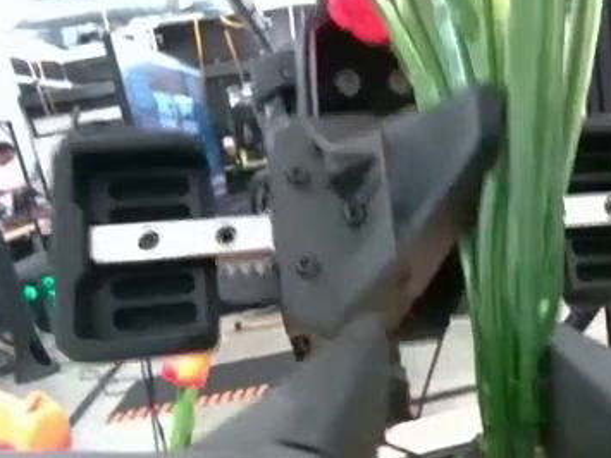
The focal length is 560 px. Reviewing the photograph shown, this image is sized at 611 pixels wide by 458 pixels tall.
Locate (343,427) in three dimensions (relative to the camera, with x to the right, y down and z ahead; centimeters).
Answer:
(0.5, 2.4, 6.7)

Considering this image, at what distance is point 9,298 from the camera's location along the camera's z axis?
3.989 m

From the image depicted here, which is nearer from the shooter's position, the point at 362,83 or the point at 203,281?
the point at 203,281

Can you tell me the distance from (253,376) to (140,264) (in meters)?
3.162

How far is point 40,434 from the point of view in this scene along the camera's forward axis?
1.190ft

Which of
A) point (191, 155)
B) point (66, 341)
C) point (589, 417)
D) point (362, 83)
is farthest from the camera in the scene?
point (362, 83)

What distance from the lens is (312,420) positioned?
65 millimetres

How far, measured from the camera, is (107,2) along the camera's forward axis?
17.134 feet

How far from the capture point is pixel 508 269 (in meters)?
0.092

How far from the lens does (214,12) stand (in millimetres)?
5348

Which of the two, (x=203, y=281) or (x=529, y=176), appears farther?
(x=203, y=281)

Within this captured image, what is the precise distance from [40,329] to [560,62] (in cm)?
461.6

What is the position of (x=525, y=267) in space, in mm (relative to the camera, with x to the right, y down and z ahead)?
(38, 7, 90)

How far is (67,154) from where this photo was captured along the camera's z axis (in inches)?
6.30

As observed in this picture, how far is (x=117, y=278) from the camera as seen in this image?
0.164 meters

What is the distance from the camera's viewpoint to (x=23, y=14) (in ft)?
17.315

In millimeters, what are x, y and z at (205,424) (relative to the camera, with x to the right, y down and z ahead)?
(-475, 958, 2814)

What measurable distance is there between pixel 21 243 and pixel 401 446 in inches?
187.69

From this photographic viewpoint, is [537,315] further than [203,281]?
No

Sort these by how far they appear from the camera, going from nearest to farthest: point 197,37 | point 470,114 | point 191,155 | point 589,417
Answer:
point 589,417
point 470,114
point 191,155
point 197,37

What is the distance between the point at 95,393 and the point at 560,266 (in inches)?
147.18

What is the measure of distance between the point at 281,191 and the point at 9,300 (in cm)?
430.6
